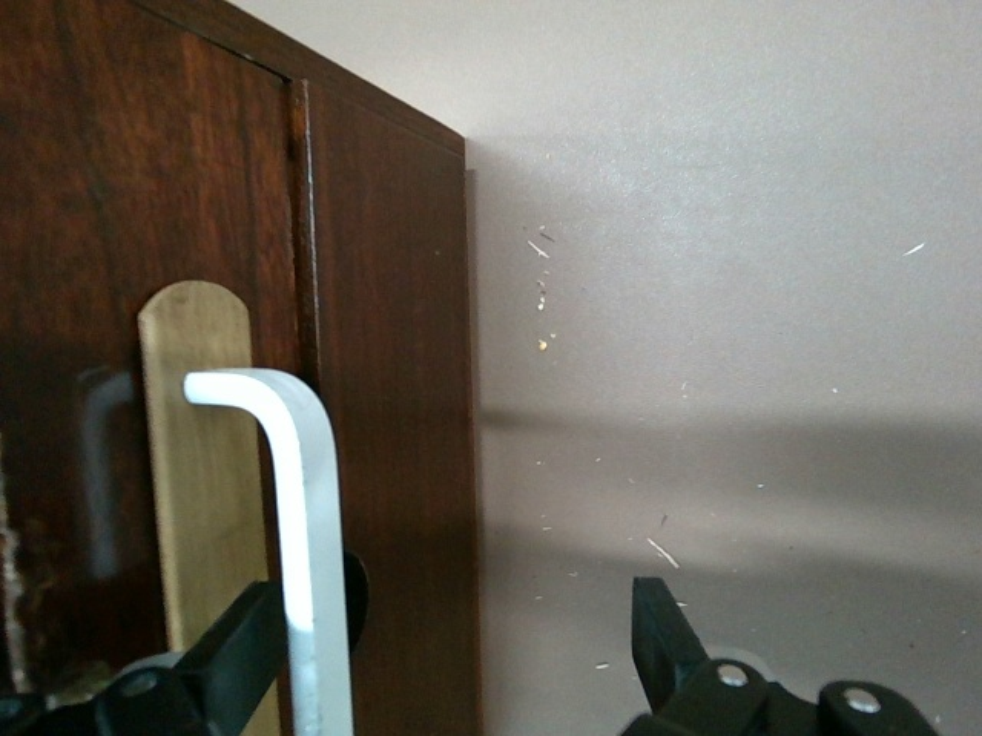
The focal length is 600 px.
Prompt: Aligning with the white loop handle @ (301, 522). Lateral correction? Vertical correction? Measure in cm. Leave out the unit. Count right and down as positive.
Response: (-3.2, -3.3)

